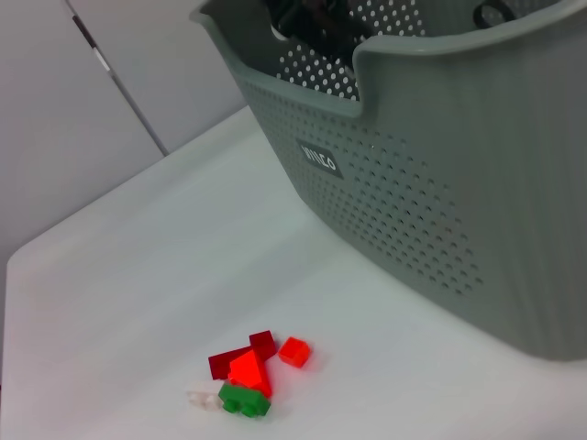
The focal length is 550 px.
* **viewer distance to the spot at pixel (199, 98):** 776 millimeters
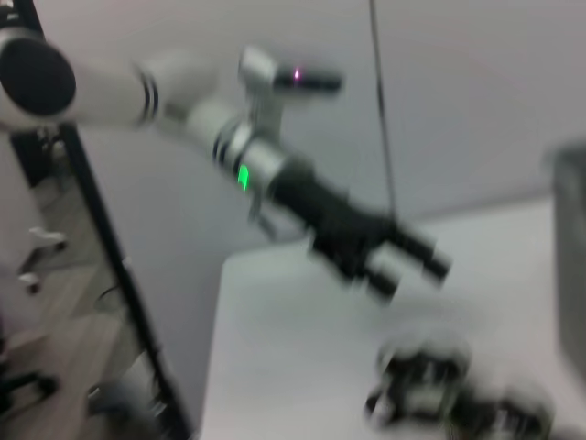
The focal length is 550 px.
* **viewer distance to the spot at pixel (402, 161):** 750 millimeters
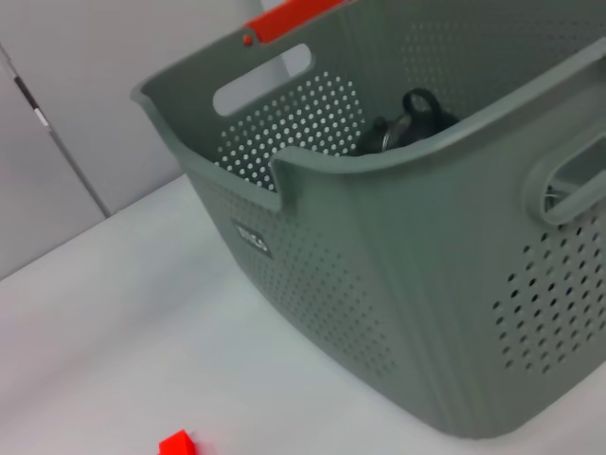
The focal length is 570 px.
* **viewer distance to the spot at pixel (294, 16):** 533 millimeters
